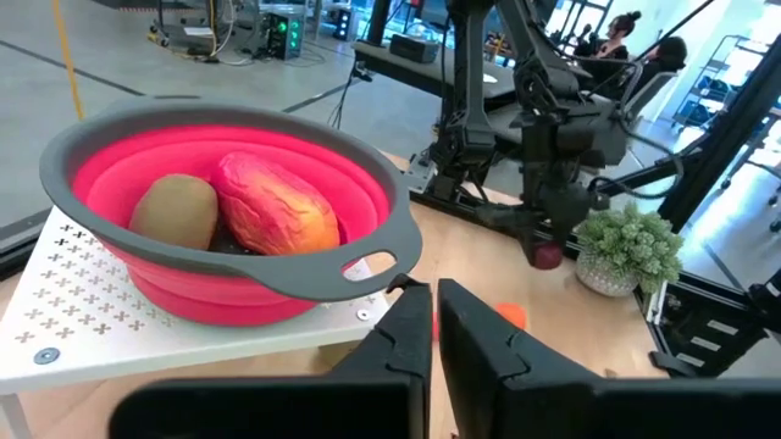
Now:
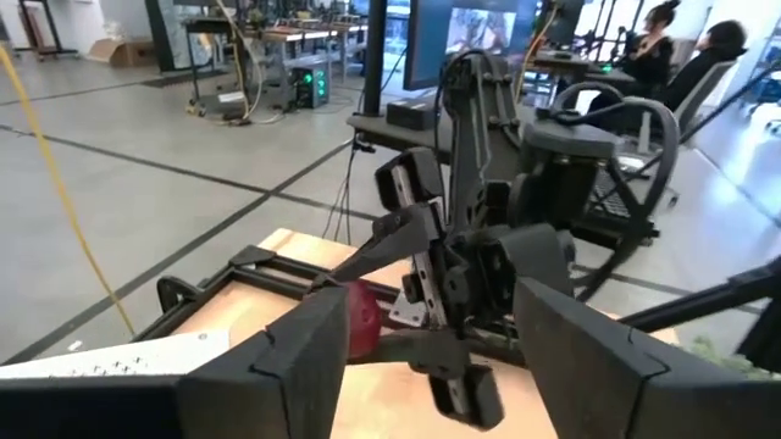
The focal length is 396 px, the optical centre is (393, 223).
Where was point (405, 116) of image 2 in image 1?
[408, 48]
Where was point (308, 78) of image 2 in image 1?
[282, 27]
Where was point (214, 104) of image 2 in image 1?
[179, 35]
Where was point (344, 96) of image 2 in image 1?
[315, 54]
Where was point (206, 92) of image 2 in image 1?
[170, 22]
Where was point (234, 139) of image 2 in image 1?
[201, 74]
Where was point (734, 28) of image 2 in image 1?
[679, 44]
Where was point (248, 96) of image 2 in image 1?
[216, 34]
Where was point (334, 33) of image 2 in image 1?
out of view
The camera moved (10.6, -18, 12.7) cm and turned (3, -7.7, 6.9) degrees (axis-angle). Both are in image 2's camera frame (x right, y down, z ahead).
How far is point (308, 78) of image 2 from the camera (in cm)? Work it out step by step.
In image 1: (282, 27)
Lens distortion: small
Corrected for the turn = (282, 27) rotated by (-3, 7.7, -6.9) degrees = (319, 68)
Shift in x = 319 − 308 = 11 px
Pixels from centre = 319 − 393 = -74 px
Depth = (focal length × move right − pixels from centre × move ahead) ÷ shift = (396 × 10.6 − (-74) × 12.7) ÷ 11 = (4197.6 − (-939.8)) ÷ 11 = 5137.4 ÷ 11 = 467.0 cm
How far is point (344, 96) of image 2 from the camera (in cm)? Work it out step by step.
In image 1: (315, 54)
Lens distortion: small
Corrected for the turn = (315, 54) rotated by (-3, 7.7, -6.9) degrees = (352, 88)
Shift in x = 352 − 344 = 8 px, too small to triangulate
Depth by eye ≈ 541.0 cm
